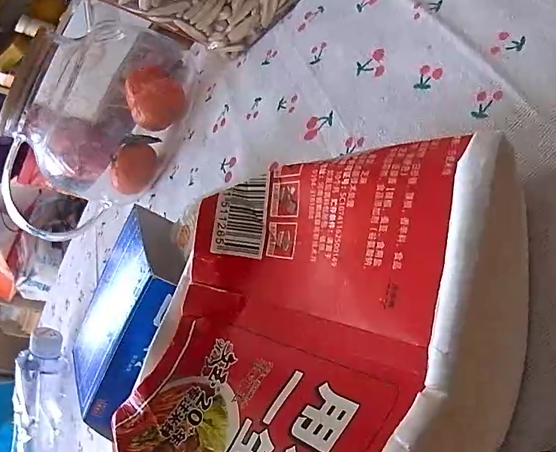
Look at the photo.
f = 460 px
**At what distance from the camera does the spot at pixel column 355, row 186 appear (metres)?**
0.118 m

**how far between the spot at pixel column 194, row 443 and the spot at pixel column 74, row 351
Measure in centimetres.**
17.4 cm

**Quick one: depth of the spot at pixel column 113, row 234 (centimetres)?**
36.5 cm

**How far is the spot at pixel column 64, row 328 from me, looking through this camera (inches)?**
16.7 in

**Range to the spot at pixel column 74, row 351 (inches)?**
10.1 in

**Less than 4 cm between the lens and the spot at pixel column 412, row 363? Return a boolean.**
false

